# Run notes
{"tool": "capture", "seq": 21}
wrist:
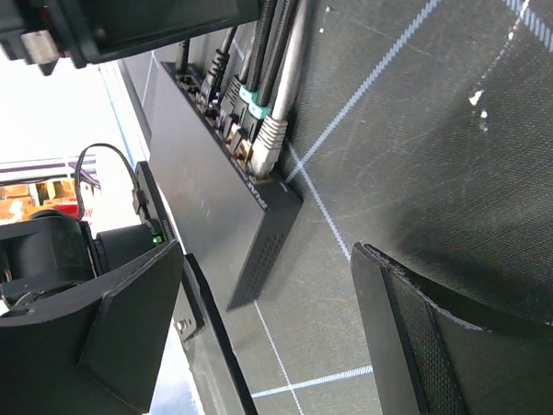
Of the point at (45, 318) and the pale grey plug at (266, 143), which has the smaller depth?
The point at (45, 318).

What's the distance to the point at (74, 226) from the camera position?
Approx. 33.5 cm.

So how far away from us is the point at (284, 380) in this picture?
Approx. 24.4 cm.

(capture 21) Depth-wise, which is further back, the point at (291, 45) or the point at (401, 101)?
The point at (291, 45).

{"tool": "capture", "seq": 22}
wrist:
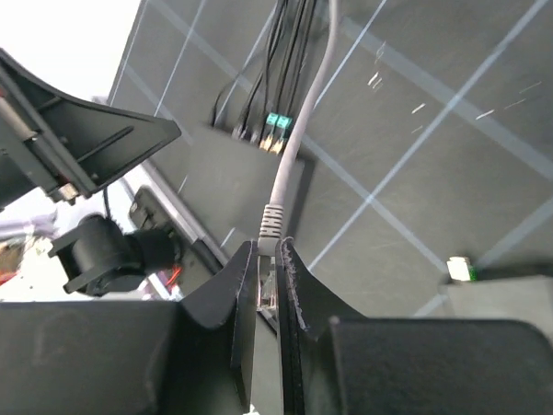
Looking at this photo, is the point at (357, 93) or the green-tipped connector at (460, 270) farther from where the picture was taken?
The point at (357, 93).

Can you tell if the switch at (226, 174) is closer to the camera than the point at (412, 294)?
No.

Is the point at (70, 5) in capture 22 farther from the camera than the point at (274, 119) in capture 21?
Yes.

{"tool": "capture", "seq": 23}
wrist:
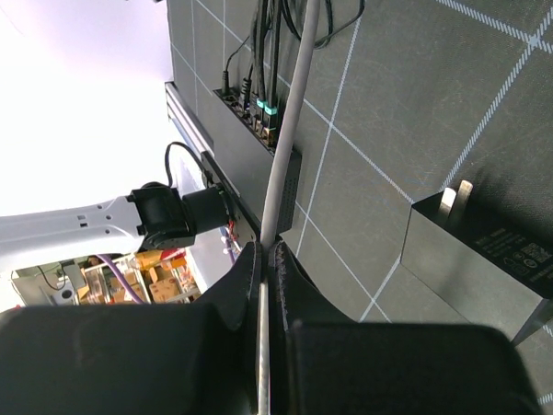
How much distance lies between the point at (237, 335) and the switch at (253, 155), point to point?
Approx. 34.4 cm.

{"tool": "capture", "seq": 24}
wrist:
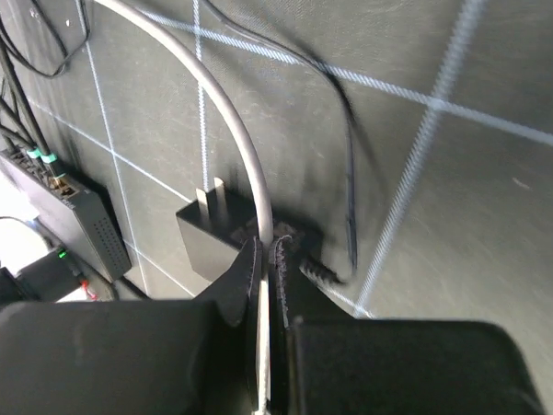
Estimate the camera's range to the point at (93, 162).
Approx. 31.2 cm.

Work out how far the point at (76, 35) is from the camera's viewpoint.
Approx. 22.9 cm.

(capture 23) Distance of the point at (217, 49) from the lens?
Approx. 43.9 cm.

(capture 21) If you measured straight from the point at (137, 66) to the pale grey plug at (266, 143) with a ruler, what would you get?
Approx. 26.7 cm.

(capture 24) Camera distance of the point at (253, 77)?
Approx. 15.5 cm.

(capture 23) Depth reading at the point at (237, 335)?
Approx. 4.4 cm.

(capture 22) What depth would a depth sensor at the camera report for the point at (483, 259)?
Approx. 29.1 cm.

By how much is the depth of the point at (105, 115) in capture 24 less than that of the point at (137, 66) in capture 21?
12.6 cm.

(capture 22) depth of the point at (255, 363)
Approx. 45.1 cm.

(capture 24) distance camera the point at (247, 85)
Approx. 15.9 cm.

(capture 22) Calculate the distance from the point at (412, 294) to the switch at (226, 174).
Approx. 24.8 cm.

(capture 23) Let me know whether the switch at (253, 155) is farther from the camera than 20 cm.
Yes.

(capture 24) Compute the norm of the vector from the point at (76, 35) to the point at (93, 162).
Approx. 11.4 cm.

